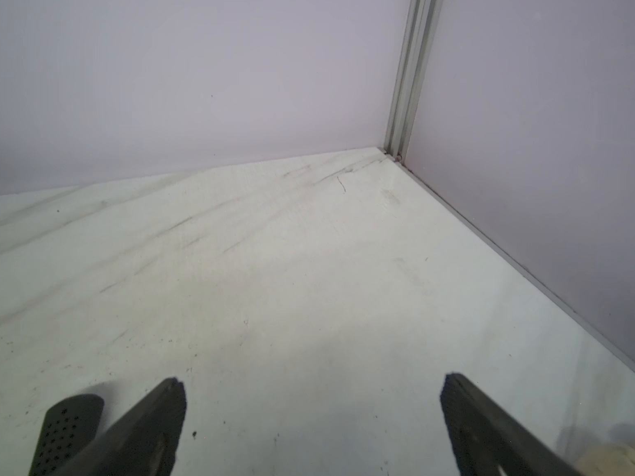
The camera's distance to the surface at (277, 140) is greater than its distance to the surface at (183, 459) by 28.7 centimeters.
The image puts the surface at (327, 94) at a depth of 42.7 centimeters.
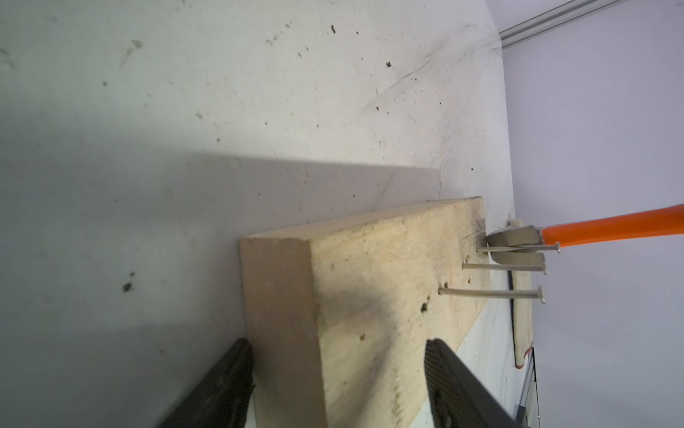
The camera's distance to the surface at (636, 44) is greater than its distance to the surface at (372, 257) by 43.0 centimeters.
The image puts the wood block @ (380, 282) at a depth of 9.9 centimeters.
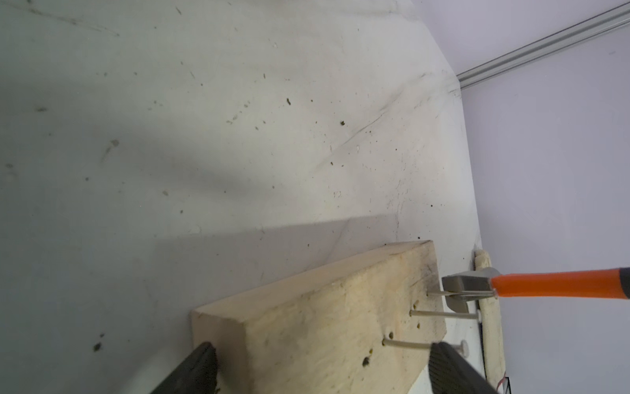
The image puts the wooden block @ (325, 325) at a depth of 11.3 centimeters.
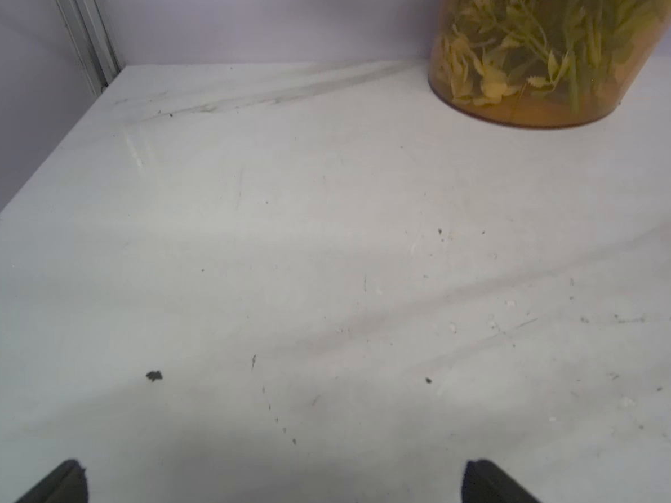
The image puts the surface at (479, 137) at a depth of 30.2 centimeters.
